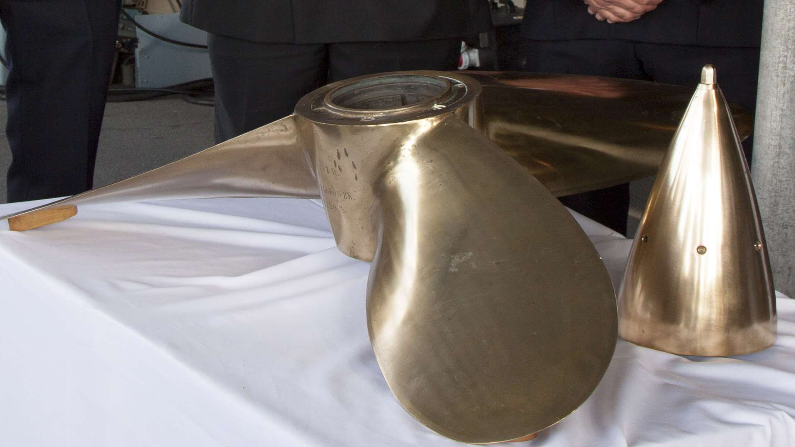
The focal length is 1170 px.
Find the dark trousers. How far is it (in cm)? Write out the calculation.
Position in the image: (303, 72)
Edges: (217, 89), (460, 44)
Size in pixels = √((460 - 217)² + (89 - 44)²) = 247 px
True size ≈ 44.7 cm
Distance from the camera = focal length × true size / size in pixels = 1170 × 44.7 / 247 = 211.7 cm
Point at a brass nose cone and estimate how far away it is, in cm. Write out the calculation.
Position in the image: (719, 237)
Edges: (695, 354), (709, 65)
Size in pixels = √((709 - 695)² + (354 - 65)²) = 289 px
True size ≈ 32.3 cm
Distance from the camera = focal length × true size / size in pixels = 1170 × 32.3 / 289 = 130.8 cm
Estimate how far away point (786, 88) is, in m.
1.572
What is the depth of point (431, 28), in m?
2.105
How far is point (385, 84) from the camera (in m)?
1.430
